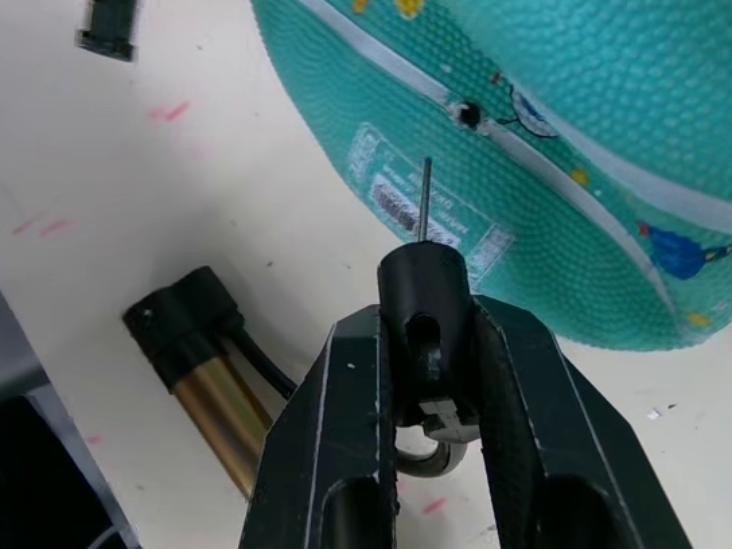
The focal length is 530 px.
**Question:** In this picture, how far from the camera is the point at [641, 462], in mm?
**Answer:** ~61 mm

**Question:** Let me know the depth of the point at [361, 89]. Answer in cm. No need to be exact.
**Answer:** ~16 cm

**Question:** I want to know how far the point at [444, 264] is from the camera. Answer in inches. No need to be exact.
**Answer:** ~4 in

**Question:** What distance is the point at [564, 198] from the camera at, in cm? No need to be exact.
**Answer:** ~13 cm

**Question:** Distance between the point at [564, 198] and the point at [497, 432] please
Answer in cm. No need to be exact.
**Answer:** ~7 cm

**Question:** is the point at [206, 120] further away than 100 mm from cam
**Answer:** yes

